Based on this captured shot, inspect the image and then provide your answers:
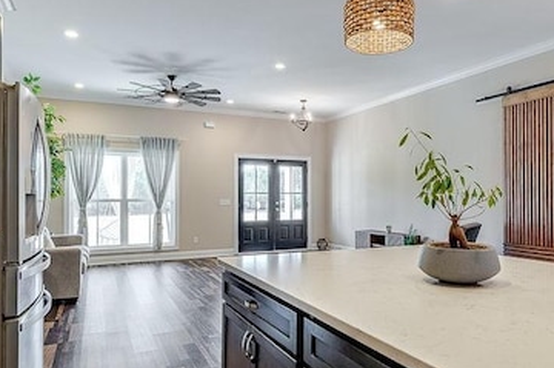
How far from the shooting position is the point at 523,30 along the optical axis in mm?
4411

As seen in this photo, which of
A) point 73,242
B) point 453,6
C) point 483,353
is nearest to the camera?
point 483,353

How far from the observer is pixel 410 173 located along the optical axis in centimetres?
703

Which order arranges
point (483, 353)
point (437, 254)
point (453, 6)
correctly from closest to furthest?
point (483, 353) → point (437, 254) → point (453, 6)

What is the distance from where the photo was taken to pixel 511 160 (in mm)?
5088

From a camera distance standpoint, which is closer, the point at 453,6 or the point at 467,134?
the point at 453,6

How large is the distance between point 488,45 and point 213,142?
17.5 ft

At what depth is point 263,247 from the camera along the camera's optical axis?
9113 mm

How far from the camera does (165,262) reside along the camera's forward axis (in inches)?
316

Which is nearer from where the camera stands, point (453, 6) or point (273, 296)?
point (273, 296)

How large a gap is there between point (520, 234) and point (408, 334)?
4813 millimetres

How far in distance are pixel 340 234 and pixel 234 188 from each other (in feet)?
7.98

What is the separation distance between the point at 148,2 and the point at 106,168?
15.1ft

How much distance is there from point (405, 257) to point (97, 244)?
6.93m

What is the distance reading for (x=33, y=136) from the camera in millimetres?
2454

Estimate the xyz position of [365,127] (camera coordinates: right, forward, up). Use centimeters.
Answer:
(174, 824, 108)

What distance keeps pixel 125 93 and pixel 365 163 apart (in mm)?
4421

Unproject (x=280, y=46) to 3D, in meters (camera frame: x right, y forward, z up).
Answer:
(0.07, 5.16, 1.59)

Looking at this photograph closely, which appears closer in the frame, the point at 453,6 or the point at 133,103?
the point at 453,6

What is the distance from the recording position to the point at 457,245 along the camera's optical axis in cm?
151

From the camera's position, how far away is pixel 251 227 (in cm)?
899

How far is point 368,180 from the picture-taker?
26.6 ft

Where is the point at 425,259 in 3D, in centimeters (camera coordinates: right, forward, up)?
(55, 153, -28)
